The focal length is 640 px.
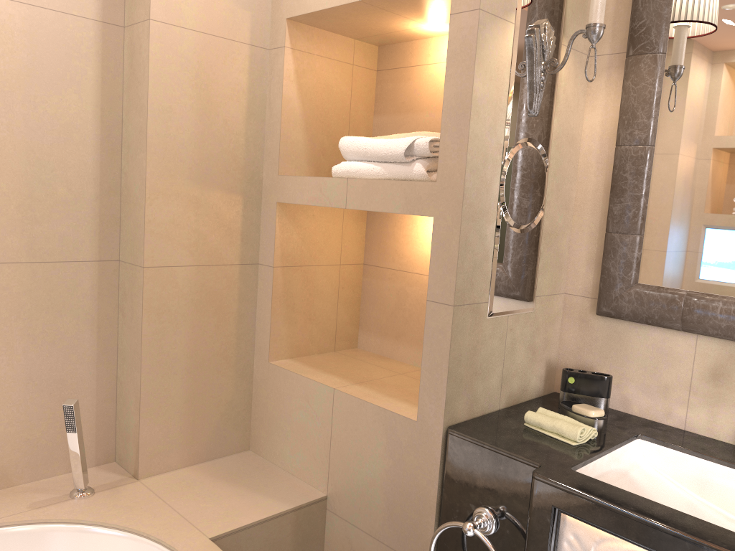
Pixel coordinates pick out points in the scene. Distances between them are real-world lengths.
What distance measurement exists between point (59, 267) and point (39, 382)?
31 centimetres

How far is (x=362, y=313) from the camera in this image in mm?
2182

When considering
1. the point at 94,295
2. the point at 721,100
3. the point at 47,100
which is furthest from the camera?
the point at 94,295

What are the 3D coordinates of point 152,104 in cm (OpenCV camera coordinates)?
(-56, -45, 166)

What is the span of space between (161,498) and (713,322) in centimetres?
144

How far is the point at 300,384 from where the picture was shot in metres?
1.84

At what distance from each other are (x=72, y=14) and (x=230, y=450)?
4.29ft

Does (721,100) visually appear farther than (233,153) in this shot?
No

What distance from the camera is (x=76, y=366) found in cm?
177

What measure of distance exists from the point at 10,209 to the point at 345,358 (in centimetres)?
104

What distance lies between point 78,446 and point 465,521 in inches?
38.3

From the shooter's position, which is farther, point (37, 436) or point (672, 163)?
point (37, 436)

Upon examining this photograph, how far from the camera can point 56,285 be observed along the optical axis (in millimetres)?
1700

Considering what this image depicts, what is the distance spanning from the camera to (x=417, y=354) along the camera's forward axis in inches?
79.1

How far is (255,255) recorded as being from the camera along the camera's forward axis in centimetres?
195

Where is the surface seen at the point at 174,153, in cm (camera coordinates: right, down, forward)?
(-52, -33, 172)

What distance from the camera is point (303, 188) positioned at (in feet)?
5.87

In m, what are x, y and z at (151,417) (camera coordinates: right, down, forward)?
(-0.61, 0.40, 1.78)

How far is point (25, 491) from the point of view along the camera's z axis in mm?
1670

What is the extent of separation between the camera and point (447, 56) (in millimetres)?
1413

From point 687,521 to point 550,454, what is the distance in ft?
0.99

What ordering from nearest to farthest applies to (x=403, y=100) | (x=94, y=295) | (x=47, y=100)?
(x=47, y=100) < (x=94, y=295) < (x=403, y=100)

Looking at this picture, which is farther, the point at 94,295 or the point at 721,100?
the point at 94,295
